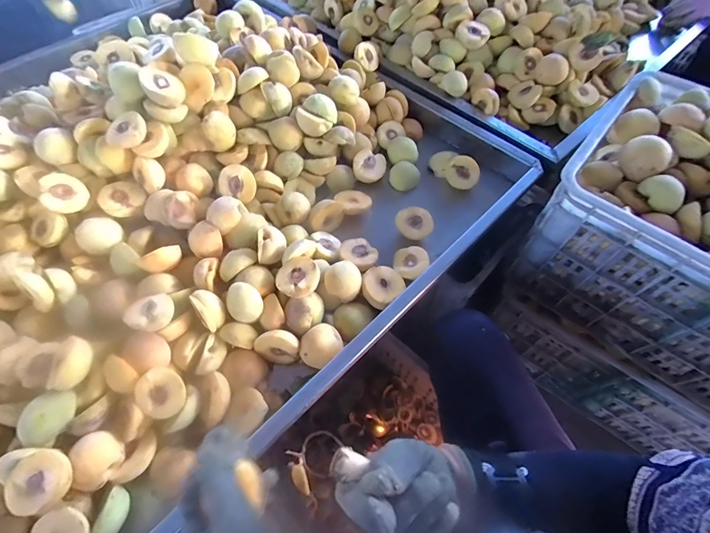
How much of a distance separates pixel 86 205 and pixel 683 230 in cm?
89.7

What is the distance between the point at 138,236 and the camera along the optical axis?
55.7 centimetres

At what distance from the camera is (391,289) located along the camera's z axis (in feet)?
1.766

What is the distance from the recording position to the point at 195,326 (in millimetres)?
496

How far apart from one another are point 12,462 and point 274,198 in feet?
1.565

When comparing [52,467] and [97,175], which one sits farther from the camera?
[97,175]

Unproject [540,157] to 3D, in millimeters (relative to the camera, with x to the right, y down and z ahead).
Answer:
(344, -202, 660)

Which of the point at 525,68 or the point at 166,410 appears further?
the point at 525,68

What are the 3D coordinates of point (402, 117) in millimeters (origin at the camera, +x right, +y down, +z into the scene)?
(99, -310, 739)

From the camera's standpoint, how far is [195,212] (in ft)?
1.891

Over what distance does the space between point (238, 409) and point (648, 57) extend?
4.215 ft

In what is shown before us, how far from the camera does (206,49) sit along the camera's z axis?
22.71 inches

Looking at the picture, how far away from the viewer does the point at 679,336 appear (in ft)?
1.757

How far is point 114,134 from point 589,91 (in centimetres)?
87.4

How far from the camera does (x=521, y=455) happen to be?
0.350 m

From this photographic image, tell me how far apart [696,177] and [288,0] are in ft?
3.450

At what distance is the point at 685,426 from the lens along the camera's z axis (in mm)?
643

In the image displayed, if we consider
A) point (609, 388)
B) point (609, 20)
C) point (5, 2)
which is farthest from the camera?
point (5, 2)

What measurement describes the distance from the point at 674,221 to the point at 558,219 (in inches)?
5.57

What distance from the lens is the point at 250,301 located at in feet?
1.645

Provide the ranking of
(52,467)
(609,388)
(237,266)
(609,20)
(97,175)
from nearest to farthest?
(52,467) → (237,266) → (97,175) → (609,388) → (609,20)

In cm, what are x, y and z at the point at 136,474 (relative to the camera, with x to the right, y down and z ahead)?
(-25.7, 24.4, 41.8)
